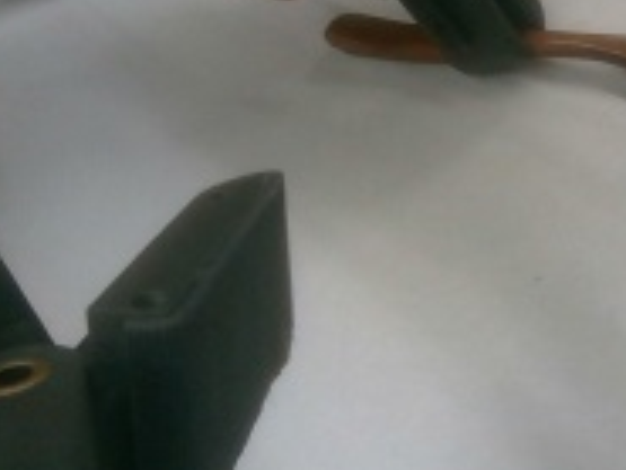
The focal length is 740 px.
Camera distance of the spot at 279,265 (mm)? It's about 96mm away.
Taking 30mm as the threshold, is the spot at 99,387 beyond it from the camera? Yes
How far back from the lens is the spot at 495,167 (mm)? The spot at 495,167 sits about 212mm away.
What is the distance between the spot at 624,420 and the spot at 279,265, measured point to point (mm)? Roughly 106mm in a straight line.
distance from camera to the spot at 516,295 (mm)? Around 187mm.
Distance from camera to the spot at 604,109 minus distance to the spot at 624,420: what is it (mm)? The spot at 604,109 is 47mm farther back.
